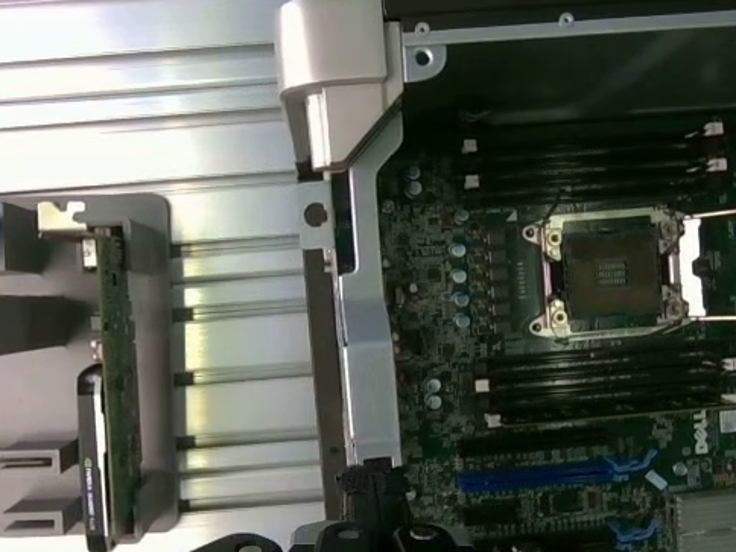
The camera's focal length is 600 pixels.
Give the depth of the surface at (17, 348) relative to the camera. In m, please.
Roughly 0.286m.
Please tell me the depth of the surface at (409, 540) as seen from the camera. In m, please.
Roughly 0.108m.
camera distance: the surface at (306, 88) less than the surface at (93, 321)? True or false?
True.
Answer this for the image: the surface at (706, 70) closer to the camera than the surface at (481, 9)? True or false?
False.
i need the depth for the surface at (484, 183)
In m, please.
Roughly 0.356m.
